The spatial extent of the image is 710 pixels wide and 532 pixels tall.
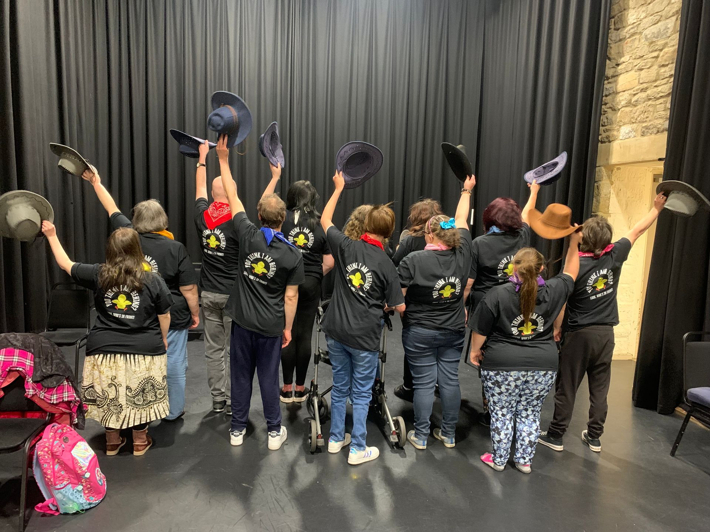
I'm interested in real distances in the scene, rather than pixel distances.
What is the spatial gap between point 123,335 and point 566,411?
8.90 feet

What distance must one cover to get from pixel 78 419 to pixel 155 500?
23.5 inches

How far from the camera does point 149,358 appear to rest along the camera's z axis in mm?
2760

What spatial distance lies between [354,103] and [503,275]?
15.7 feet

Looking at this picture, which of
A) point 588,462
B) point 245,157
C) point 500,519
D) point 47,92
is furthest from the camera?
point 245,157

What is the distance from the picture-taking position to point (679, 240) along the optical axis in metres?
3.63

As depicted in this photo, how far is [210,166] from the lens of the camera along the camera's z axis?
691 centimetres

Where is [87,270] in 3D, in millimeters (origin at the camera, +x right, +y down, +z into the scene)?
(-1439, 23, 2627)

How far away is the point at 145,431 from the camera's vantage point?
2928 millimetres

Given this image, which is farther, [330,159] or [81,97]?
[330,159]

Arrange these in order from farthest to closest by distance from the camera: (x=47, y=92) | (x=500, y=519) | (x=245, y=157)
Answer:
1. (x=245, y=157)
2. (x=47, y=92)
3. (x=500, y=519)

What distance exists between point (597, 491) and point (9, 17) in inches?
232

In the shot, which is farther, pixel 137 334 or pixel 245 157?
pixel 245 157

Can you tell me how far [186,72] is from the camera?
21.5ft

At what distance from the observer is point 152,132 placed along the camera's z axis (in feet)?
21.3

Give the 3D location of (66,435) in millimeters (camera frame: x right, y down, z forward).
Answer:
(-1398, 822, 2373)

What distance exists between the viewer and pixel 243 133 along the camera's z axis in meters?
2.95

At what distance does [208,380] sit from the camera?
3.84 meters

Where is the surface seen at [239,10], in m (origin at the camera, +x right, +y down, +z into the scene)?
(-1.58, -3.50, 6.70)

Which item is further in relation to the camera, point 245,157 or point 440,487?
point 245,157

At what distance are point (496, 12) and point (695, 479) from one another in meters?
6.23

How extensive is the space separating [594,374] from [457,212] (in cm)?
135

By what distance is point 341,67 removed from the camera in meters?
7.15
